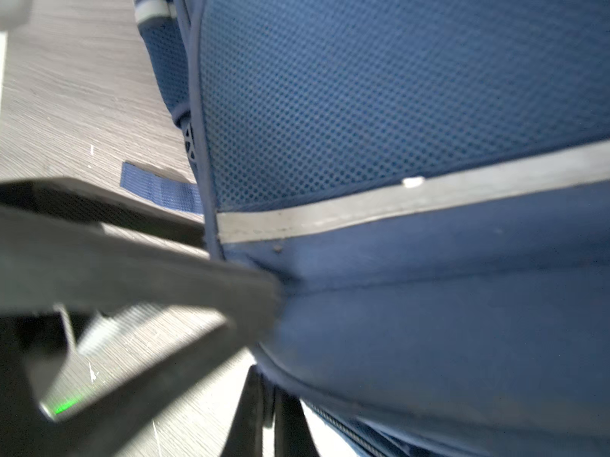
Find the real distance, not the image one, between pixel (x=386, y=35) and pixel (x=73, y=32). Approx. 40.3 cm.
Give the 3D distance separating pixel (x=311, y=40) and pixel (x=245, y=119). Approx. 2.8 cm.
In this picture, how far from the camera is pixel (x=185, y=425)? Approx. 23.1 cm.
